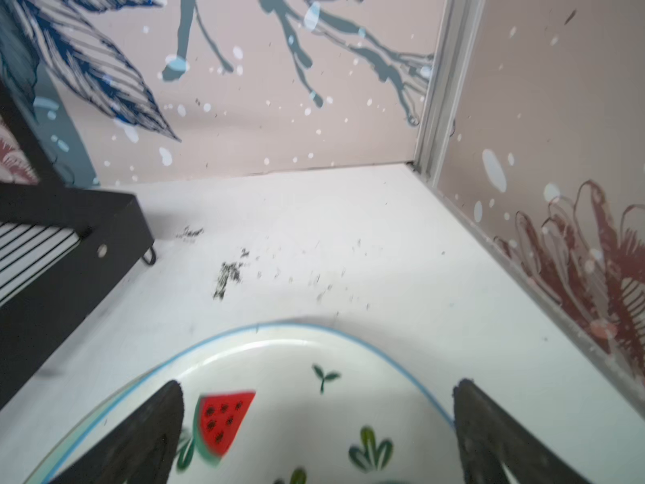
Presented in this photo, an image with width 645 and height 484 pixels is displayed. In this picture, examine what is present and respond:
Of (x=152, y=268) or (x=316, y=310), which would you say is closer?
(x=316, y=310)

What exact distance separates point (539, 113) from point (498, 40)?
0.114m

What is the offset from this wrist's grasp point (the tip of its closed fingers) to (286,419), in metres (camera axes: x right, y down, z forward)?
(-0.019, 0.045, 0.060)

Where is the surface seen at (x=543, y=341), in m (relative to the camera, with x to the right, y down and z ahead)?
(0.180, 0.076, 0.225)

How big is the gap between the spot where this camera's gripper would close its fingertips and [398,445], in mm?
78

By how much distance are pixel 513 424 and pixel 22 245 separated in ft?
1.343

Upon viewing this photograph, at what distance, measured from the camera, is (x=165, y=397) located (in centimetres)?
8.4

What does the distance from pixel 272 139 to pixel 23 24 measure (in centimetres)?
33.1

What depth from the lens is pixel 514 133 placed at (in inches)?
13.02

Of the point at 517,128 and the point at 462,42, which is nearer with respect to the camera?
the point at 517,128

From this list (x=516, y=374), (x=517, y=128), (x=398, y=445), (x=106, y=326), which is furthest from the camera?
(x=517, y=128)

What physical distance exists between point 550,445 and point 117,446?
0.230 m

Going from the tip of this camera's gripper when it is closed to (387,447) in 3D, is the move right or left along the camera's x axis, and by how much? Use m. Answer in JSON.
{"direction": "right", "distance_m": 0.036}

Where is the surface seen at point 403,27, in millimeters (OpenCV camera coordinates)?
(119, -296, 397)

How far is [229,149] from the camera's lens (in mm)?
456

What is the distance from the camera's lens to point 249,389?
0.539 feet

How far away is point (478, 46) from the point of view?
374 mm

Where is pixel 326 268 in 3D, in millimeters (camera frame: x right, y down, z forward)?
(4, 26, 284)

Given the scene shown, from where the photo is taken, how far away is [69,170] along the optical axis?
0.427 metres

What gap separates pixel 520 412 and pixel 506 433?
0.511ft

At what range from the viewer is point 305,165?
495mm

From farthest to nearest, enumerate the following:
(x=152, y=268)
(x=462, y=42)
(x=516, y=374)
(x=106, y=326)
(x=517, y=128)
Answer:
(x=462, y=42), (x=517, y=128), (x=152, y=268), (x=106, y=326), (x=516, y=374)

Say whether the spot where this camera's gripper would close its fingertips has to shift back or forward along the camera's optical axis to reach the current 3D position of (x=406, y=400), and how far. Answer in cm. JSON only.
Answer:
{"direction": "forward", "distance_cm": 5.3}

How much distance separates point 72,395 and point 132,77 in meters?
0.388

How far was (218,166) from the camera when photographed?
1.529 feet

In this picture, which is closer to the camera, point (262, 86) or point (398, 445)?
point (398, 445)

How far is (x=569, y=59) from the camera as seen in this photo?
25.9 centimetres
